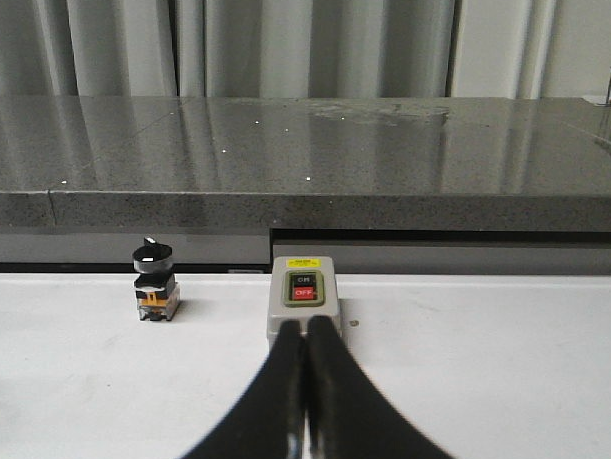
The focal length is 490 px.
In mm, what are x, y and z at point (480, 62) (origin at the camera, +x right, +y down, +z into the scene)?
(329, -314, 919)

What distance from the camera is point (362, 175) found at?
525 millimetres

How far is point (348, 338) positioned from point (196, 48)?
2.269 ft

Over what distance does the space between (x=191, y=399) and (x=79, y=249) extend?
24.7 cm

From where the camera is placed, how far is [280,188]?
1.605ft

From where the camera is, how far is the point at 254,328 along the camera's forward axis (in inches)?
17.10

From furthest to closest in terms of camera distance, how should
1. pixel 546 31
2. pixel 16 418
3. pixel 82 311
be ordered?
pixel 546 31
pixel 82 311
pixel 16 418

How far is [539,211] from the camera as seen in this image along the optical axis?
0.472 metres

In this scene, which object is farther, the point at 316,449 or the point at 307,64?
the point at 307,64

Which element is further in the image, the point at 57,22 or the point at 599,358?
the point at 57,22

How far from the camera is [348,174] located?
1.736ft

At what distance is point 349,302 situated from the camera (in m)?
0.468

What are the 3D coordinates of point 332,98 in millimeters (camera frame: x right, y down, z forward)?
(53, -256, 954)

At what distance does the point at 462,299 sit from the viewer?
0.473m

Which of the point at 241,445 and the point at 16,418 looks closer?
the point at 241,445

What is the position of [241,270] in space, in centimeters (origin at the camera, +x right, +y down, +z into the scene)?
(-6.8, 4.3, 52.0)

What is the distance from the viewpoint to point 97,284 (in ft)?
1.690

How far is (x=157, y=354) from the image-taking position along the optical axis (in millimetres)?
404

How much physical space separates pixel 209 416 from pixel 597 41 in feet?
3.068

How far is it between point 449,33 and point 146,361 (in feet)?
2.621

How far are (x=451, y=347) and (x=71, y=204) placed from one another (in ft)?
1.241

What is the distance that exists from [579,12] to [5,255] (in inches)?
38.38

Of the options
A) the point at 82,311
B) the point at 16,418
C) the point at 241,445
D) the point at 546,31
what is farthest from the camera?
the point at 546,31
